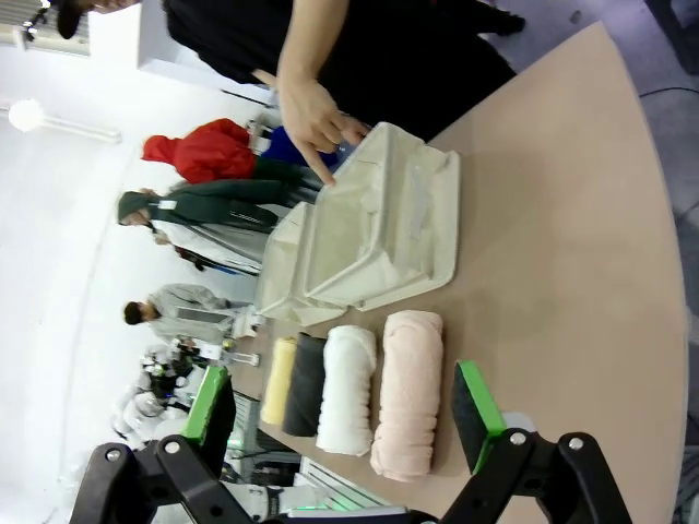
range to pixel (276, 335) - 126cm
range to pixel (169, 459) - 9cm
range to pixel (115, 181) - 394cm
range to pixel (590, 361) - 32cm
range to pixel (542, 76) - 45cm
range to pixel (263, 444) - 193cm
